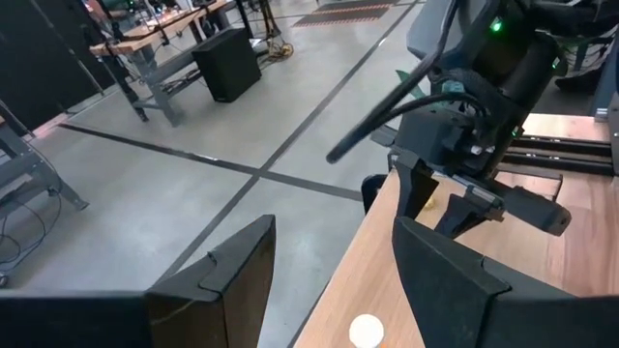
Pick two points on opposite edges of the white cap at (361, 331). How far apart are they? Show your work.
Real size: about 3.3 cm
Endpoints: (349, 331), (383, 331)
Size in the image = 383 - 349 = 34 px
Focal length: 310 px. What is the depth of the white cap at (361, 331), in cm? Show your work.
Depth = focal length * real size / size in the image = 310 * 3.3 / 34 = 30.1 cm
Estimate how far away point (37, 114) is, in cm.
385.5
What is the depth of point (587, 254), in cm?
45.1
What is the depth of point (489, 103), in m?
0.23
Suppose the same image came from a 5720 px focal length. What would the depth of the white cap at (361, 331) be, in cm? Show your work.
Depth = focal length * real size / size in the image = 5720 * 3.3 / 34 = 555.2 cm
